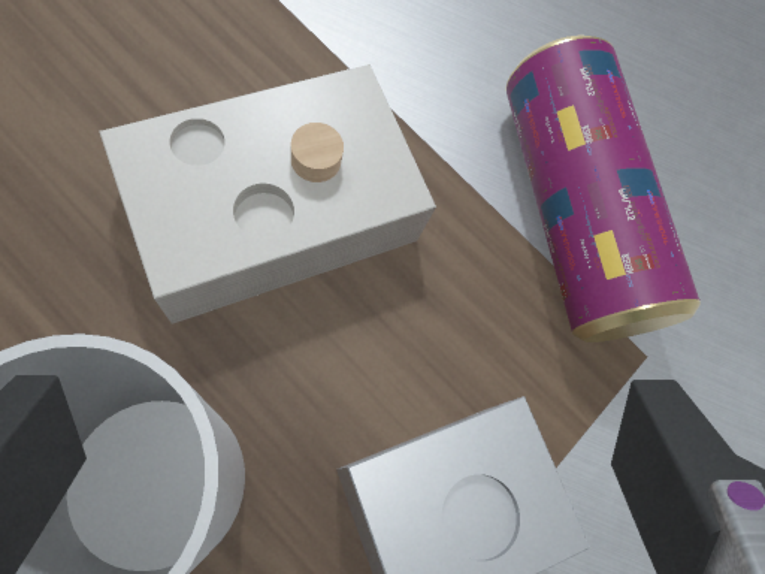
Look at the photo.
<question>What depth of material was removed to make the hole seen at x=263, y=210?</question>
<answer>Approximately 9 mm</answer>
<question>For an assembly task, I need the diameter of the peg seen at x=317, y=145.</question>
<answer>Approximately 21 mm</answer>
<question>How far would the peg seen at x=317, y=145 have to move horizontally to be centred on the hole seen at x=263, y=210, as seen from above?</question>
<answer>Approximately 31 mm</answer>
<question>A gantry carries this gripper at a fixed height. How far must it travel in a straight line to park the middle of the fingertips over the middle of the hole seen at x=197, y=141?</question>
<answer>Approximately 129 mm</answer>
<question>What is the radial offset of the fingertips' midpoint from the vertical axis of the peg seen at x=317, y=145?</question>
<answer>Approximately 115 mm</answer>
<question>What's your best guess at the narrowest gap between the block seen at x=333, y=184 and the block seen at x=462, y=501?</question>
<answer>Approximately 82 mm</answer>
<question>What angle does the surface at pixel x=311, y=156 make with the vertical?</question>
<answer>Approximately 90 degrees</answer>
